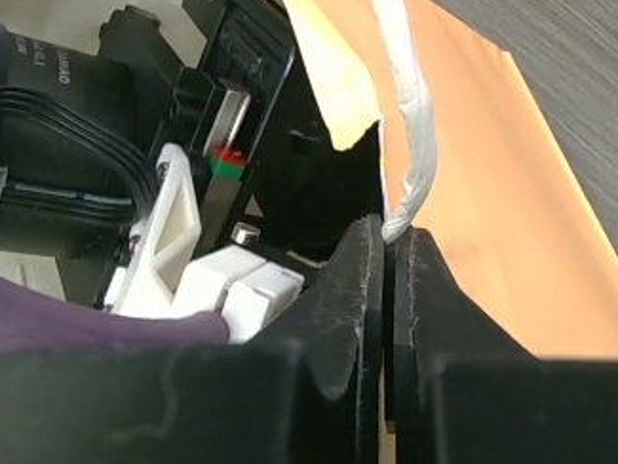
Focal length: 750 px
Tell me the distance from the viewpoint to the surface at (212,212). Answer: Roughly 19.0 cm
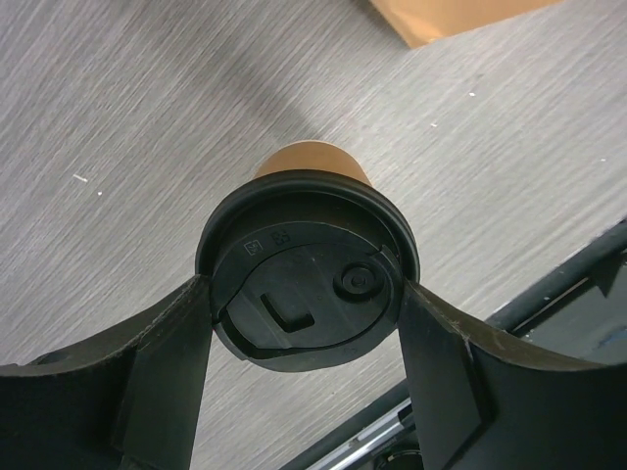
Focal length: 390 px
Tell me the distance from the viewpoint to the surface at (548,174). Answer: Roughly 30.9 cm
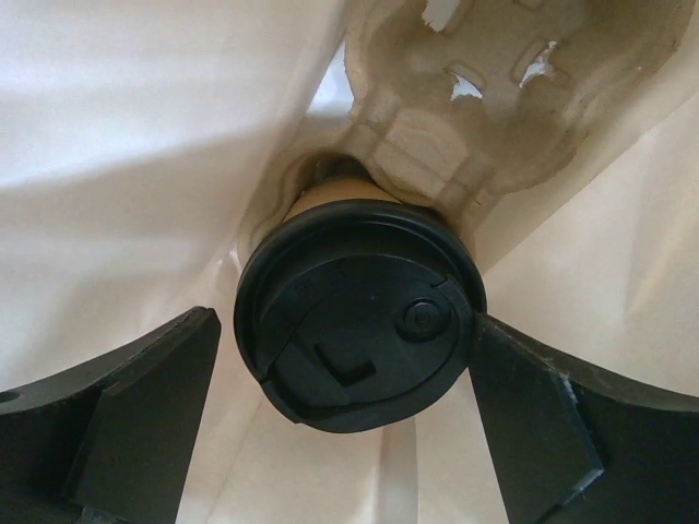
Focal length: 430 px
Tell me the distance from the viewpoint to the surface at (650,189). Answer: Roughly 19.5 cm
